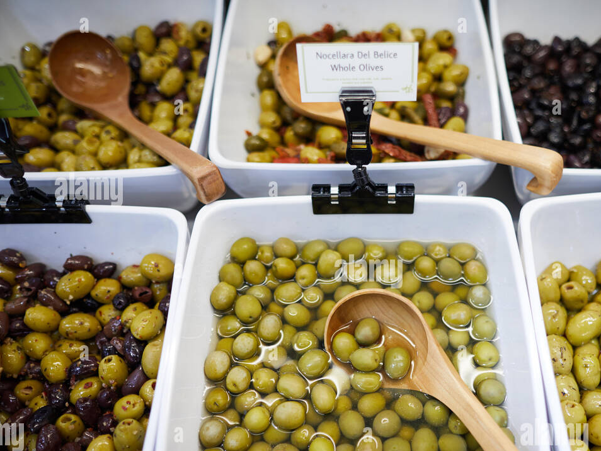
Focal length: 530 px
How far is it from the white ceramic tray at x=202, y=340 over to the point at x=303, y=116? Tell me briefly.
Close to 25.3 centimeters.

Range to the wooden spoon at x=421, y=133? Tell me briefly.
Somewhere near 47.0 centimeters.

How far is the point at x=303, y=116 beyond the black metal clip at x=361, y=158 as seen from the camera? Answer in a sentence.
The point at x=303, y=116 is farther by 12.6 centimeters.

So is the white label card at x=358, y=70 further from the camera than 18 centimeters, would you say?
yes

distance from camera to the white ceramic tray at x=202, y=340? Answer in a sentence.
It's roughly 40.8 centimeters from the lens.

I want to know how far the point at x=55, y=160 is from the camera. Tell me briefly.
About 50.6 centimeters.

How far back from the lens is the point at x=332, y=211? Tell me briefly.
43.9 centimeters from the camera.

